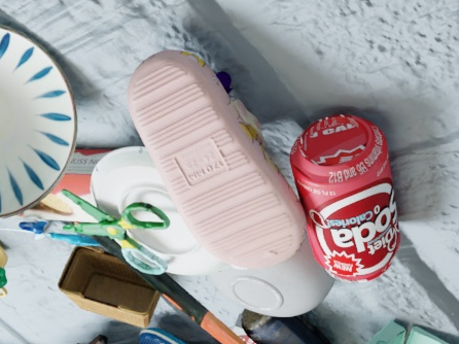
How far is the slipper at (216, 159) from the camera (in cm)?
77.1
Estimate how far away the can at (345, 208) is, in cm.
77.4
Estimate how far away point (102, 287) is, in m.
1.048
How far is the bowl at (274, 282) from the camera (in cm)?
91.3
